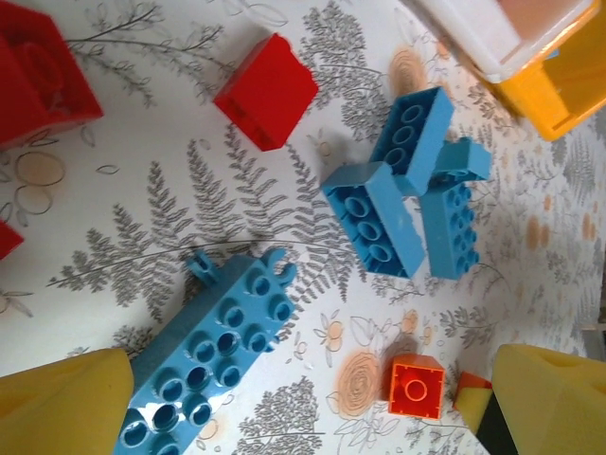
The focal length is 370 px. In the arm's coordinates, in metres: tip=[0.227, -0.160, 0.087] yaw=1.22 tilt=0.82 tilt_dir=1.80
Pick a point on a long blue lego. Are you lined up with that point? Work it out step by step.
Long blue lego: at (415, 130)
Where the gripper would land, going straight down: (209, 318)
Gap right in the picture ~ 0.126 m
Gap up in the picture ~ 0.084 m
Picture right, in the arm's axes = (cos(yaw), sin(yaw)) = (cos(1.22), sin(1.22)) = (0.344, 0.939)
Picture up, in the arm's axes = (-sin(yaw), cos(yaw)) = (-0.939, 0.344)
Move = gap right * picture right + gap up * picture up = 0.126 * (0.344, 0.939) + 0.084 * (-0.939, 0.344) = (-0.036, 0.147) m
Goal = tip + move = (0.227, -0.160) + (-0.036, 0.147) = (0.191, -0.013) m
Length of the move = sqrt((-0.036)**2 + 0.147**2) = 0.151 m
Lined up (within 0.02 m)? 0.151 >= 0.02, so no
